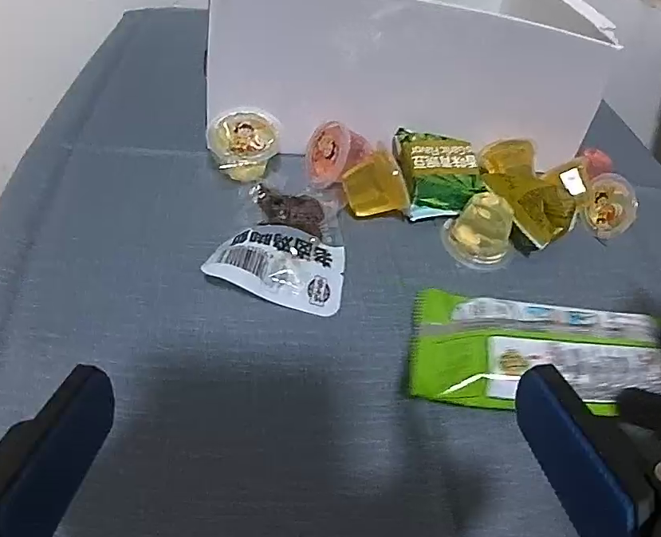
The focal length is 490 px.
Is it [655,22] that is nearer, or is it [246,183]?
[246,183]

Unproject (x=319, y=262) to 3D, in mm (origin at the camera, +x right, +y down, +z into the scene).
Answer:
(-6, -3, 253)

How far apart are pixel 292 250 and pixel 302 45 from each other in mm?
123

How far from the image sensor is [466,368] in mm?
209

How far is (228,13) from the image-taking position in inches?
9.65

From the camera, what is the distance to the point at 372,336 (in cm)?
24.0

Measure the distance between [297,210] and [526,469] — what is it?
181 mm

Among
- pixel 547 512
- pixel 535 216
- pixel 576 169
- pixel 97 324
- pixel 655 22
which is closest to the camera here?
pixel 547 512

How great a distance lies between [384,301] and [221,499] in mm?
131

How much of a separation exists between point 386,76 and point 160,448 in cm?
24.3

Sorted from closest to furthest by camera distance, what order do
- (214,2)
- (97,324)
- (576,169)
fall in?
(97,324)
(214,2)
(576,169)

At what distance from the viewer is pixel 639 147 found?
1.463 feet

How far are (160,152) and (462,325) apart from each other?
22.1 centimetres

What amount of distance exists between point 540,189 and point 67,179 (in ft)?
0.983

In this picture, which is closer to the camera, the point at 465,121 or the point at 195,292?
the point at 195,292

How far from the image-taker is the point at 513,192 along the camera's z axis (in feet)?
0.964

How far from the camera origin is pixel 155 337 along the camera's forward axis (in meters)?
0.219

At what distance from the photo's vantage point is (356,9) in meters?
0.251

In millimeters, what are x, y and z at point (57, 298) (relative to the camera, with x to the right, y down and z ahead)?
(-137, 18, 221)

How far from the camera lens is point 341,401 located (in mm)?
214

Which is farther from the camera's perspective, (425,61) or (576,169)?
(576,169)

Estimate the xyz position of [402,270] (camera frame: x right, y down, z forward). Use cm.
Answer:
(4.0, 0.2, 27.2)

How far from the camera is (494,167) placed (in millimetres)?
325
